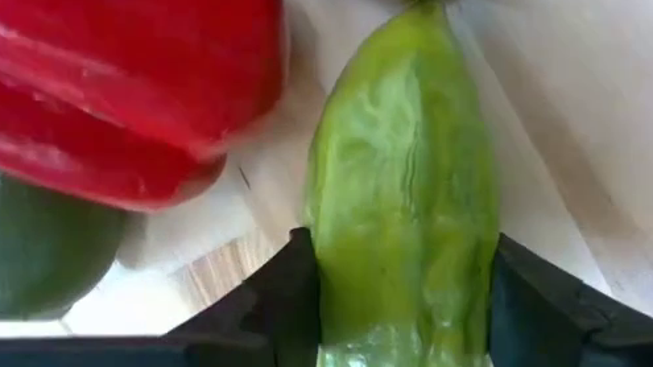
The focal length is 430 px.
(1) Please tell me the depth of the long green vegetable seen at [400, 209] as seen from the camera.
A: 5.9 in B: 1.8 in C: 3.2 in D: 1.0 in
Solution: C
(2) What distance is there between pixel [48, 99] and the long green vegetable seen at [400, 209]?
A: 8.9 in B: 4.1 in C: 6.0 in D: 2.7 in
Solution: D
(3) Which is at a greater distance from the camera, pixel [120, 66] or pixel [81, 236]?
A: pixel [81, 236] B: pixel [120, 66]
Solution: A
(4) In this picture, how far from the camera is pixel [413, 201]?
A: 0.8 in B: 3.2 in C: 6.3 in D: 1.6 in
Solution: B
(5) Would you say pixel [579, 316] sits under 5 in away from the camera?
A: Yes B: No
Solution: A
